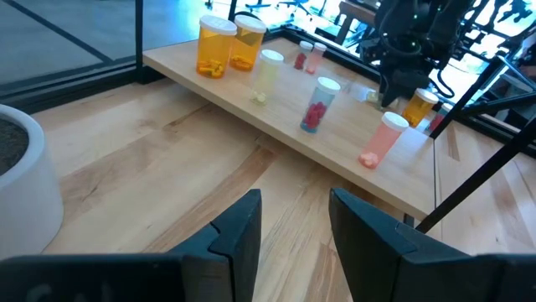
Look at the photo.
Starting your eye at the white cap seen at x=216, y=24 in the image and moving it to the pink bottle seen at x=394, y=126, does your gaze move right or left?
Right
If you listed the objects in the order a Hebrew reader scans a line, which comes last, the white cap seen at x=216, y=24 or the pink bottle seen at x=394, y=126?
The white cap
